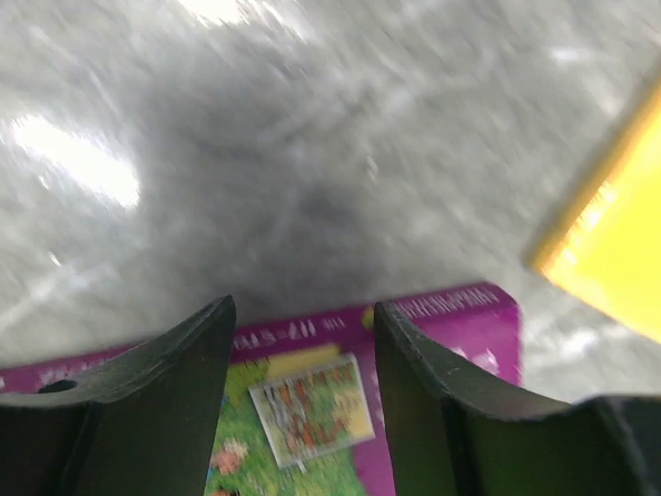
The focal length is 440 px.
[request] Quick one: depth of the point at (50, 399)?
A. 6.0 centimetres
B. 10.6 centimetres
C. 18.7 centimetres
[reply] A. 6.0 centimetres
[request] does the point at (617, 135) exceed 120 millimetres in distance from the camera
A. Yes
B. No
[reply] A. Yes
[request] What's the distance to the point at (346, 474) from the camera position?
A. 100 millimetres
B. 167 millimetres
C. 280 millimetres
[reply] B. 167 millimetres
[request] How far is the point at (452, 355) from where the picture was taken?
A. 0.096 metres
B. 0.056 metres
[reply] A. 0.096 metres
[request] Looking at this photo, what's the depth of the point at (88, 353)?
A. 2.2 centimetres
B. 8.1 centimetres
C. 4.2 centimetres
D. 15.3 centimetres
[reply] D. 15.3 centimetres
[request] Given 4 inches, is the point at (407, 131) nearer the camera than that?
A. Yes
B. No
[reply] B. No
